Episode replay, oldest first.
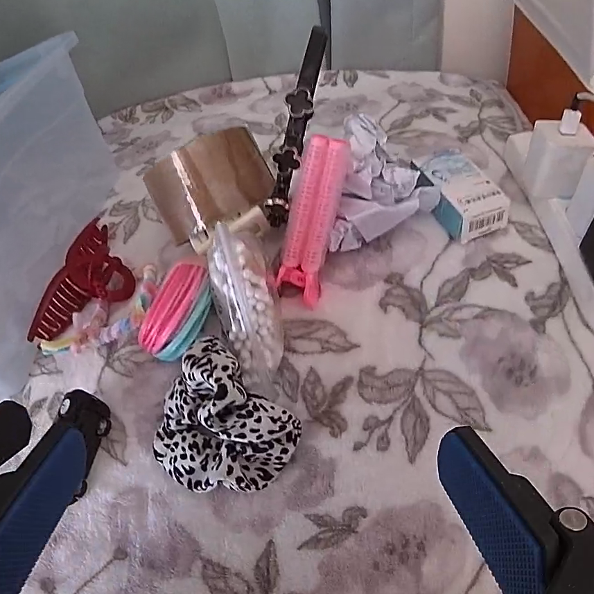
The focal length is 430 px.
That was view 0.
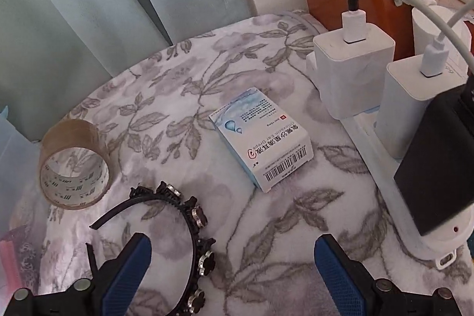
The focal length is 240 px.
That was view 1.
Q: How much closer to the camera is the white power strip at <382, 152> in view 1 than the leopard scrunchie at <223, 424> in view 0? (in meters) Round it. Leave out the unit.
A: 0.08
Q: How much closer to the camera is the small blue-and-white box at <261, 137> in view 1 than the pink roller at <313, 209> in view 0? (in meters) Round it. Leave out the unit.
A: 0.08
